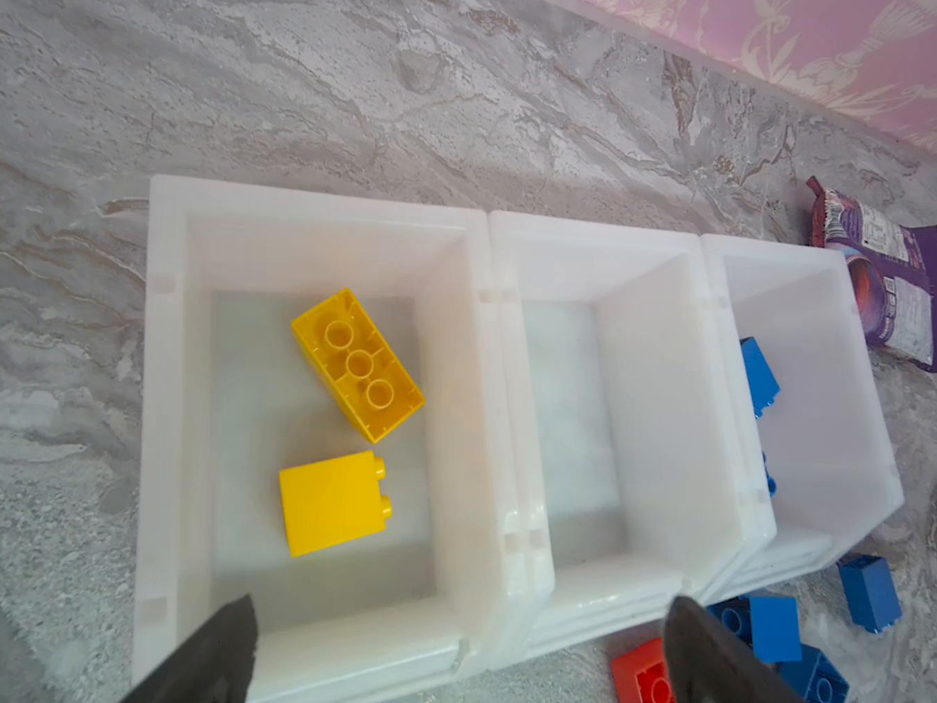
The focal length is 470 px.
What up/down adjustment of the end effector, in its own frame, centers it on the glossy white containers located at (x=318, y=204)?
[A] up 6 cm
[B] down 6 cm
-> A
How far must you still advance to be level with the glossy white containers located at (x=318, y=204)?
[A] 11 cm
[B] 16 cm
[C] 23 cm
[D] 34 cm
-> A
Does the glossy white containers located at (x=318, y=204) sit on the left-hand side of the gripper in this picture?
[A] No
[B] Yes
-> B
